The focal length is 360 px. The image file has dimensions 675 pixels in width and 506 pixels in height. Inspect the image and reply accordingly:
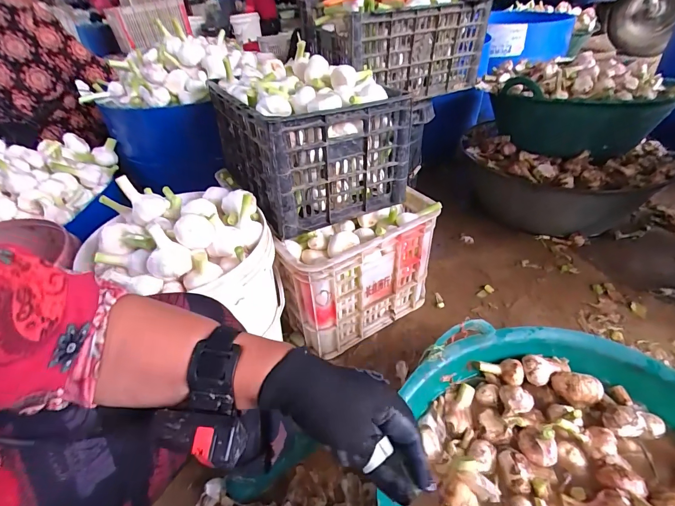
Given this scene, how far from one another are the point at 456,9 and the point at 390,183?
0.55 metres

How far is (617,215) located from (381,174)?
761 millimetres

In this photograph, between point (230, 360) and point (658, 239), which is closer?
point (230, 360)

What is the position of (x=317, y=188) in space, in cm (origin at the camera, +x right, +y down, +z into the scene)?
(-3.7, -12.3, 67.6)

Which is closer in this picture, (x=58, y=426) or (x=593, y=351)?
(x=58, y=426)

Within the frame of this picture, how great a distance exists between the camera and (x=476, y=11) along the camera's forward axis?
95.2 centimetres

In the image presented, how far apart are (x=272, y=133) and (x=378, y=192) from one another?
0.28 meters

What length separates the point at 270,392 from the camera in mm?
275

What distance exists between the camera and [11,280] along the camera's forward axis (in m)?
0.22

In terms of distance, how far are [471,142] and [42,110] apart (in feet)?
5.01

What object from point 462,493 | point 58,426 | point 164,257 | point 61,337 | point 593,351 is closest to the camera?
point 462,493

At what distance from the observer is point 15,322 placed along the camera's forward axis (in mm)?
220

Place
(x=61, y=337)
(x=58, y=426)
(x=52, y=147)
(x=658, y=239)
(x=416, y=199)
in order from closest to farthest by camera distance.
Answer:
(x=61, y=337) → (x=58, y=426) → (x=416, y=199) → (x=52, y=147) → (x=658, y=239)

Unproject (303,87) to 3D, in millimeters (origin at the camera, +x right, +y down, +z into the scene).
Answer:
(-63, -307, 662)

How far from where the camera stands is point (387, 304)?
0.85m

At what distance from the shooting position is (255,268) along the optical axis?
56.7 cm

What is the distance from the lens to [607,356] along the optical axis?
0.61m

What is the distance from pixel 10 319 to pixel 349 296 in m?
0.58

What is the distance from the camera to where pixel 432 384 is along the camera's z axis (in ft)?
2.00

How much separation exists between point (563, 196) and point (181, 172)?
43.14 inches

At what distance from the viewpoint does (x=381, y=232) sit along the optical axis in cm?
70.8

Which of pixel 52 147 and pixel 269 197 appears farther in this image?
pixel 52 147

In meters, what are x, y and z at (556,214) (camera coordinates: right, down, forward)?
(0.650, -0.115, 1.055)
